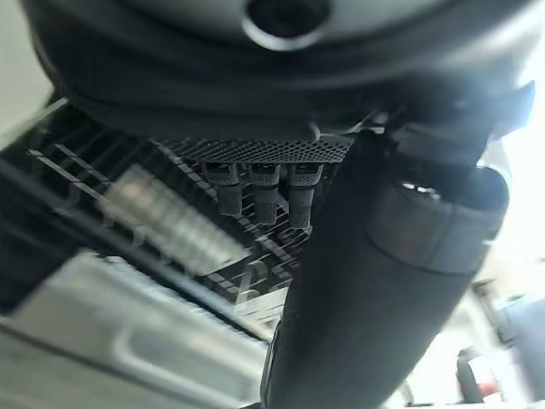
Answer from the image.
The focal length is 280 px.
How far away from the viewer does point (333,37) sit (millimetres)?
50 millimetres, roughly.
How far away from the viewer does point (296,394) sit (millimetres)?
87 millimetres, roughly.
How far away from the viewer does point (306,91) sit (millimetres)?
55 millimetres, roughly.
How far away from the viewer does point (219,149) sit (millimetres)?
97 millimetres, roughly.
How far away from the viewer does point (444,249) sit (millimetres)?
60 millimetres, roughly.
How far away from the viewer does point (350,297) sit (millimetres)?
73 millimetres, roughly.
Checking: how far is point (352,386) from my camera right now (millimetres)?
Roughly 80 millimetres from the viewpoint.
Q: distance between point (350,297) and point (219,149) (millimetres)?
approx 62 millimetres
